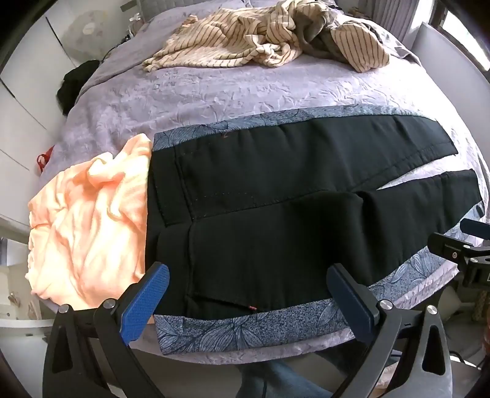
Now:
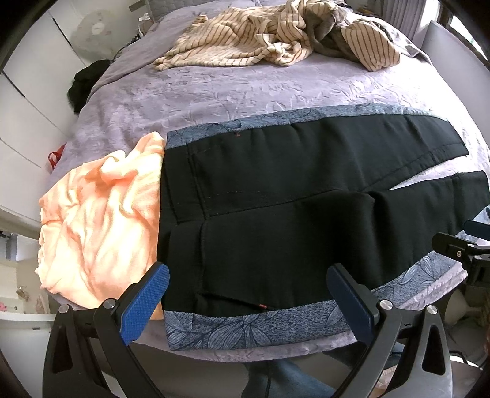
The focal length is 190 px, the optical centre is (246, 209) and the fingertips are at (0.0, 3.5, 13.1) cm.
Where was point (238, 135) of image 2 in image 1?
[225, 136]
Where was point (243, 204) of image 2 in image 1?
[231, 206]
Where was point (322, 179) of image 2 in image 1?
[310, 179]
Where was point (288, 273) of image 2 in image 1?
[278, 274]
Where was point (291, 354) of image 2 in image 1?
[283, 355]
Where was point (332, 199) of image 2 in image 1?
[320, 199]
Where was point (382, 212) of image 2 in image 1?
[371, 211]
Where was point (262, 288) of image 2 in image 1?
[253, 289]
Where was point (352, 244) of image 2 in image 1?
[341, 244]
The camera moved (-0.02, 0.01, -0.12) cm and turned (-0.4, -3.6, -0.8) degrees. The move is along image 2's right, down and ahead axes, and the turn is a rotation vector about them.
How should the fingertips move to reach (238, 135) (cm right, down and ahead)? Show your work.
In image 1: (225, 136)
Lens distortion: small
With the camera's turn undone = (225, 136) rotated by (0.4, 3.6, 0.8) degrees = (238, 135)
Parallax in x = 238 - 238 = 0 px, too small to triangulate
Depth by eye ~ 31.5 cm
Right of the camera ~ -1.4 cm
Down from the camera ~ -13.1 cm
From the fingertips = (right, down, depth) - fingertips = (-1.4, -13.1, 31.5) - (0.0, 3.5, 13.1) = (-1.4, -16.6, 18.4) cm
Between the fingers? no
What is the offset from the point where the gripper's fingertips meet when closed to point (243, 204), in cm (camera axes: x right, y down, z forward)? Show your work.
In image 1: (231, 206)
Lens distortion: small
With the camera's turn undone = (231, 206) rotated by (0.4, 3.6, 0.8) degrees = (243, 205)
Parallax in y = 205 - 204 = 1 px, too small to triangulate
Depth by eye ~ 28.1 cm
Right of the camera = (x - centre x) * depth / focal length = (243 - 246) * 28.1 / 190 = -0.4 cm
Down from the camera = (y - centre y) * depth / focal length = (204 - 209) * 28.1 / 190 = -0.7 cm
From the fingertips = (right, down, depth) - fingertips = (-0.4, -0.7, 28.1) - (0.0, 3.5, 13.1) = (-0.4, -4.2, 15.0) cm
Between the fingers? no
